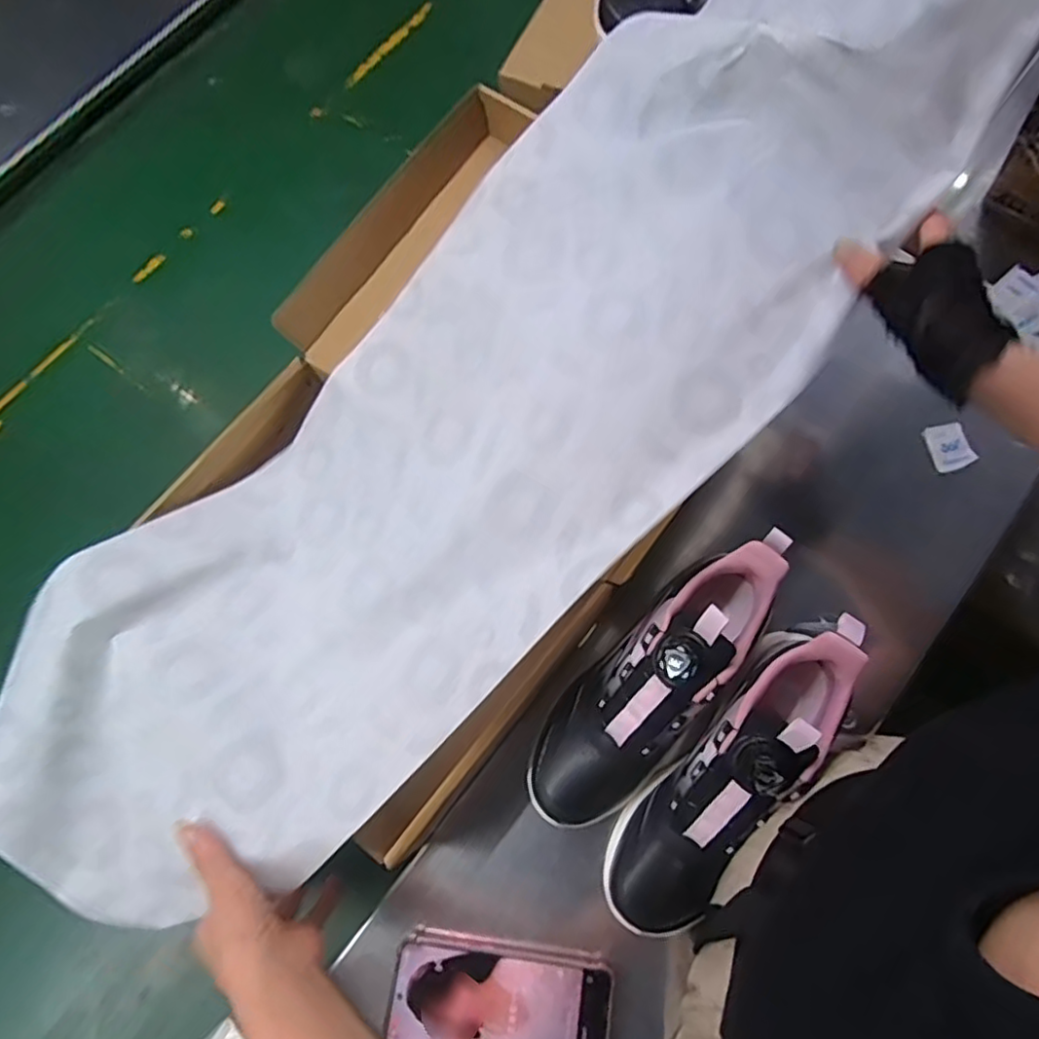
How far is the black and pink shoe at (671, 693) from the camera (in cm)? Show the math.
Edge pixels: (788, 537), (537, 811)
True span parallel to the image plane ≈ 27.4 cm
Apparent span = √((788 − 537)² + (811 − 537)²) = 372 px
Focal length ≈ 630 px
Depth = focal length × true span / apparent span = 630 × 27.4 / 372 = 46.4 cm
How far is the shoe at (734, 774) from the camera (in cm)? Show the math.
Edge pixels: (861, 620), (619, 924)
True span parallel to the image plane ≈ 27.6 cm
Apparent span = √((861 − 619)² + (924 − 620)²) = 389 px
Depth = focal length × true span / apparent span = 630 × 27.6 / 389 = 44.7 cm
